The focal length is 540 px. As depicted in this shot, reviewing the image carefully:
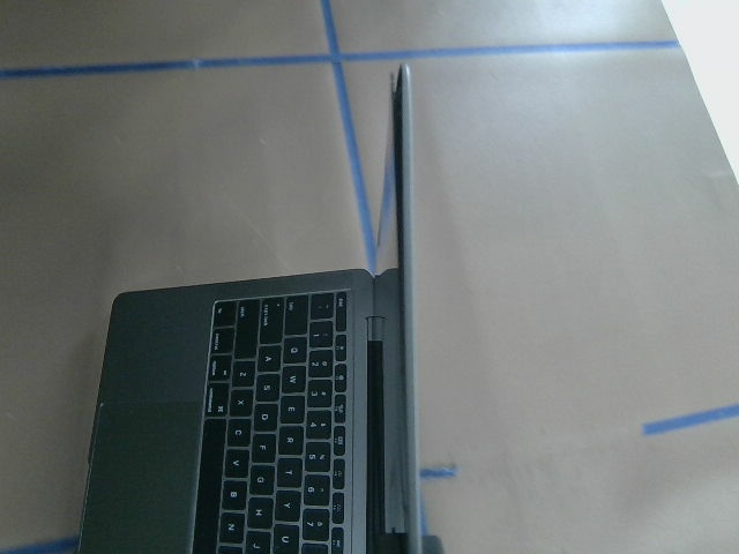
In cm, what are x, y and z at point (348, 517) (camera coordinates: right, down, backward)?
(-1.0, 11.0, -25.0)

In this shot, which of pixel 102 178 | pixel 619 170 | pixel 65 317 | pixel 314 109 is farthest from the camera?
pixel 619 170

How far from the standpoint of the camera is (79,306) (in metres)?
0.420

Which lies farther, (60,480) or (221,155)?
(221,155)

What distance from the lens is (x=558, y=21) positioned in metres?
0.599

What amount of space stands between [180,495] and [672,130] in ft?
1.907

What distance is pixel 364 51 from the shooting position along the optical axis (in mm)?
542

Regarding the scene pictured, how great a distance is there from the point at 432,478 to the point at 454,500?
0.077 feet

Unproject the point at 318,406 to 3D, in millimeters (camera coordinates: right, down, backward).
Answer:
(-26, 65, -274)

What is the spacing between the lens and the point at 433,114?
531 mm

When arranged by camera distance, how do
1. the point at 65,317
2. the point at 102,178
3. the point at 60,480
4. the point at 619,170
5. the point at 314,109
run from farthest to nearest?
the point at 619,170
the point at 314,109
the point at 102,178
the point at 65,317
the point at 60,480

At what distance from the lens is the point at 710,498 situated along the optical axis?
1.476 feet

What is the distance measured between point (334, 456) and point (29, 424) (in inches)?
10.32

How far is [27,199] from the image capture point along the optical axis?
0.440 m

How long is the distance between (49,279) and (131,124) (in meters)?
0.154

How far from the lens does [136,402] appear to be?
0.316 metres

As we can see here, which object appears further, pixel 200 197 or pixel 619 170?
pixel 619 170

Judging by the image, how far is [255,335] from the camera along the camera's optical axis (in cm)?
30.3

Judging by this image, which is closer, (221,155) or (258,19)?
(221,155)

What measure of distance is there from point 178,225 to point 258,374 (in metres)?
0.213

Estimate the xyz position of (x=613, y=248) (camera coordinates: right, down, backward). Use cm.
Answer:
(23.3, -3.0, -51.4)

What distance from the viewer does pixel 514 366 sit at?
0.460 m

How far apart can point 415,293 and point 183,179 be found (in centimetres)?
22.5
